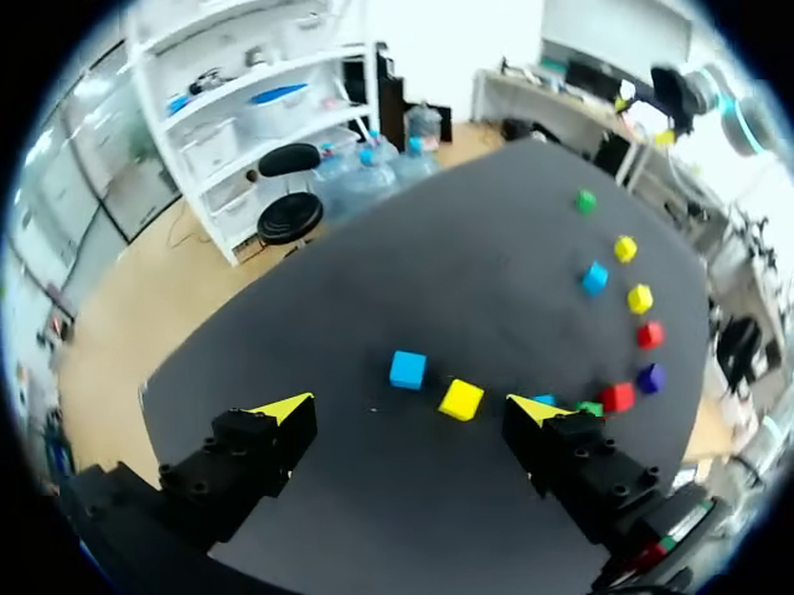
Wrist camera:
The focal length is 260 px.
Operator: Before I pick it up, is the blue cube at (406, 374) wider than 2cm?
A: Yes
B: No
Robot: A
